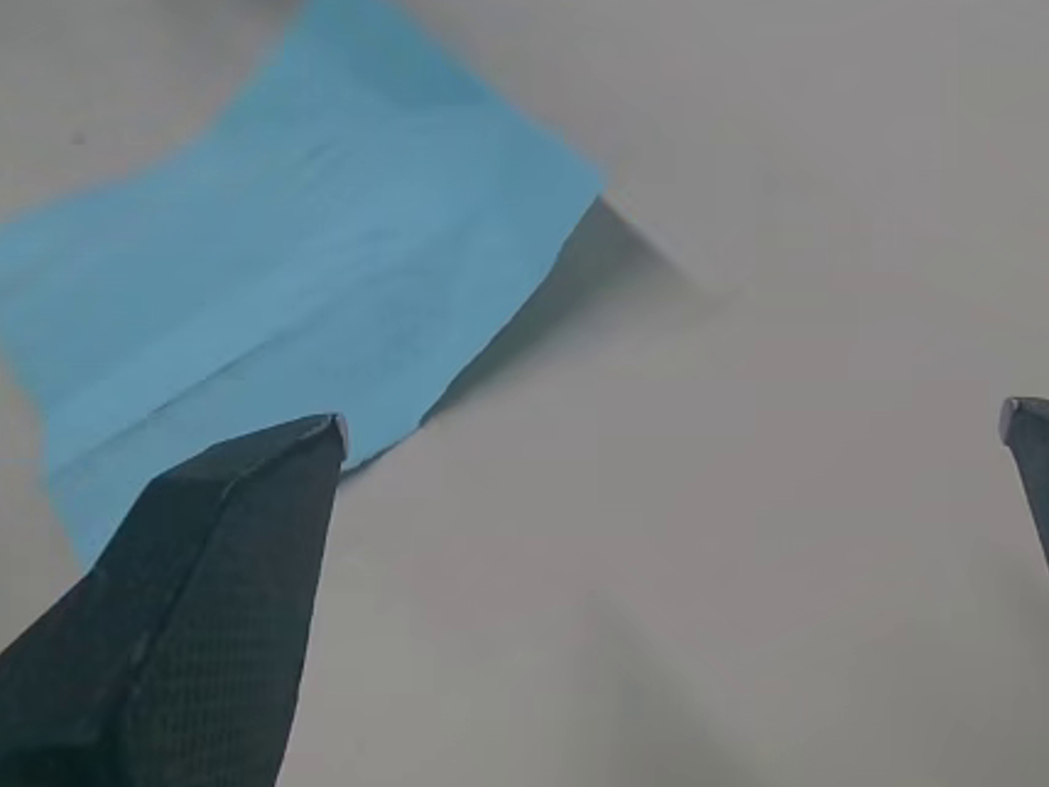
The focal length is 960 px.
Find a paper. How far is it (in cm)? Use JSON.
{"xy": [317, 261], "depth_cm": 23.5}
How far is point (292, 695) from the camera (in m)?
0.08
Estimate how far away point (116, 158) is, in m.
0.28
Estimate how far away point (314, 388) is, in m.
0.21
